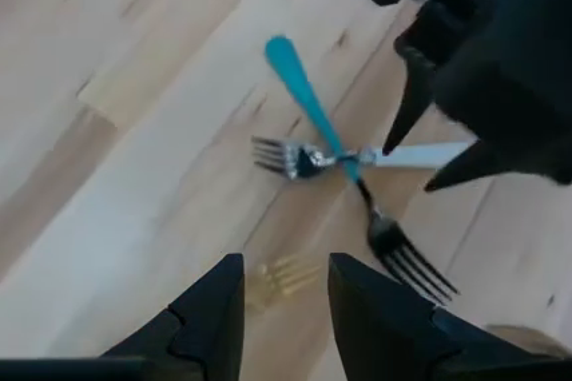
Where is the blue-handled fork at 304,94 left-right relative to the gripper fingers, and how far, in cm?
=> Right by 2.7 centimetres.
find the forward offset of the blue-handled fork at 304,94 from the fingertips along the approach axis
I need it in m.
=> 0.203 metres.
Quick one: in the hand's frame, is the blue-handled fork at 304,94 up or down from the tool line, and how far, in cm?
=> Up by 2.2 centimetres.
